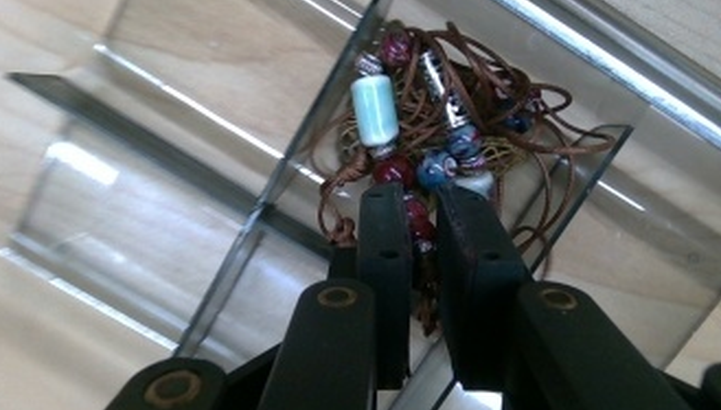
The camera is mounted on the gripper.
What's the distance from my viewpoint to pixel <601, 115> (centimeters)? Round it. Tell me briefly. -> Estimated at 12 cm.
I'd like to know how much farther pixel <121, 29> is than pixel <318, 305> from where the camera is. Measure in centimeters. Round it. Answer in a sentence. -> The gap is 6 cm.
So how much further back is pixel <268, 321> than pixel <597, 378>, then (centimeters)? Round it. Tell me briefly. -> Just about 8 cm.
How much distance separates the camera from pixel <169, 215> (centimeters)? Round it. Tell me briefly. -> Roughly 13 cm from the viewpoint.
